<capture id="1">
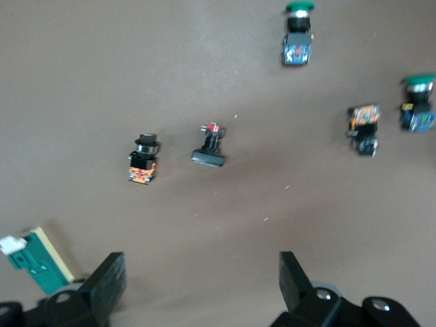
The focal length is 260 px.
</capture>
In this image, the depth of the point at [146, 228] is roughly 0.47 m.
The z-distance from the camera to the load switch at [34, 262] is 0.45 m.
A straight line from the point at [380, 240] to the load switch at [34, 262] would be 0.60 m long.
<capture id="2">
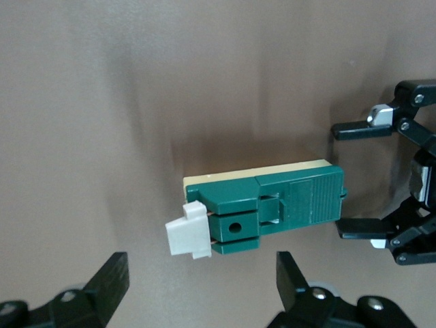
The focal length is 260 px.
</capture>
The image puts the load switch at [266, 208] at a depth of 0.19 m.
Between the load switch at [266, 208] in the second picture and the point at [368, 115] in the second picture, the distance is 0.12 m.
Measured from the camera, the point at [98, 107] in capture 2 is 0.18 m away.
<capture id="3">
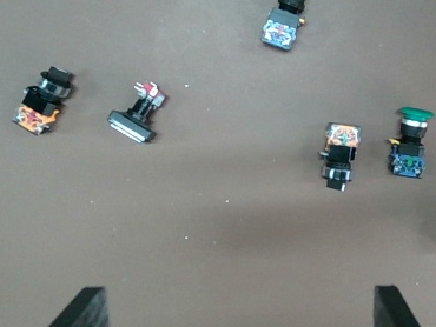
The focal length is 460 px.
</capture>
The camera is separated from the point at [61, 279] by 0.60 m.
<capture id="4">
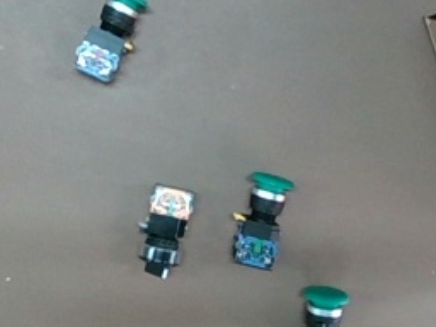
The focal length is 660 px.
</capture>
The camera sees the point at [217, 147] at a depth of 0.58 m.
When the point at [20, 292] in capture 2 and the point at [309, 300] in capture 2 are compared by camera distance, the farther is the point at [20, 292] in capture 2.
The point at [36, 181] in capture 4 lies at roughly 0.57 m from the camera.
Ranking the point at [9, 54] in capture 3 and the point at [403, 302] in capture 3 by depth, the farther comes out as the point at [9, 54] in capture 3.
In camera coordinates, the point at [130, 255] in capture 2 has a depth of 0.22 m.
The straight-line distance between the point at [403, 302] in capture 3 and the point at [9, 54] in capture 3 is 0.54 m.
